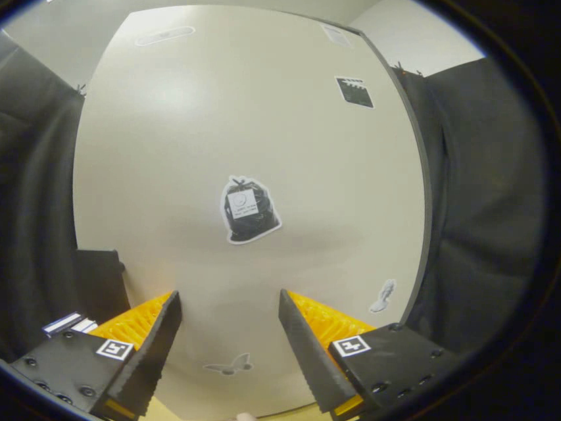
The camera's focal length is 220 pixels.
Does the spot at (x=257, y=167) sit beyond the 360 mm mark from the camera?

no

Could you work out the distance between the black bag at pixel (x=250, y=210) and the spot at (x=148, y=157)?

Around 94 mm, point to point.

what's the real distance the spot at (x=285, y=252) to the spot at (x=315, y=352)

About 92 mm.

